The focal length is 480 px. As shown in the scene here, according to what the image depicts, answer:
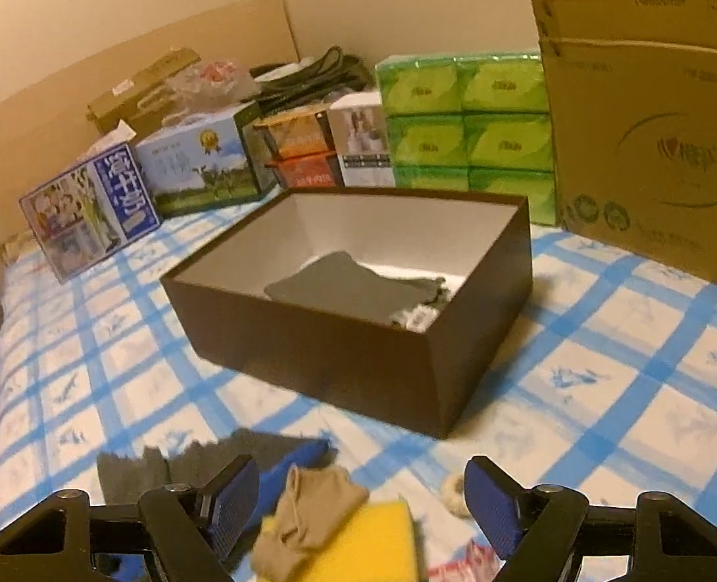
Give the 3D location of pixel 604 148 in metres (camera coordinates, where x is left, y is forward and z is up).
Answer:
(-0.295, 0.528, 0.181)

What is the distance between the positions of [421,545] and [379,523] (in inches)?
1.64

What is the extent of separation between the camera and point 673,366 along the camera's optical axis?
392 mm

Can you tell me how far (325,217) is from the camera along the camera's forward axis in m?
0.67

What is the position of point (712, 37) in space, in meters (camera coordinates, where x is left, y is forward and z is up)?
(-0.334, 0.336, 0.257)

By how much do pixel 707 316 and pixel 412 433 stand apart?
34.0 cm

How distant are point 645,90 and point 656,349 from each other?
277 millimetres

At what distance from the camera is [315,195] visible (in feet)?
2.17

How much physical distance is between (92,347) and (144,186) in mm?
486

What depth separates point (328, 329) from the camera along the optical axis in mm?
393

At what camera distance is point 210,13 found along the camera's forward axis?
1.66 meters

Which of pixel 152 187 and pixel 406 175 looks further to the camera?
pixel 152 187

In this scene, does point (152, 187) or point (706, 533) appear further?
point (152, 187)

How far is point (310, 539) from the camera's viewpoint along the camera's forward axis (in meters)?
0.29

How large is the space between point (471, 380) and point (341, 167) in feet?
1.84

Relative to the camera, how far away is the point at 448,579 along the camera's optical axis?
288 mm

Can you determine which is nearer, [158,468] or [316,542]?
[316,542]

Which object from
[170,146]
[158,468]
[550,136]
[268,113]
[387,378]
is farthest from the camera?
[268,113]

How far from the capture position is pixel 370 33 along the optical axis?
1524 millimetres

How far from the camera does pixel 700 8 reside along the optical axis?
32.9 centimetres

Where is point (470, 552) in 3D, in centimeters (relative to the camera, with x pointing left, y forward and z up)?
(-7.9, 30.2, -18.1)

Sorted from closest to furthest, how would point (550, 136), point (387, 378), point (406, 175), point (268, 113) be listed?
point (387, 378)
point (550, 136)
point (406, 175)
point (268, 113)

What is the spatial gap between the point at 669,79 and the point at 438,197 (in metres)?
0.30
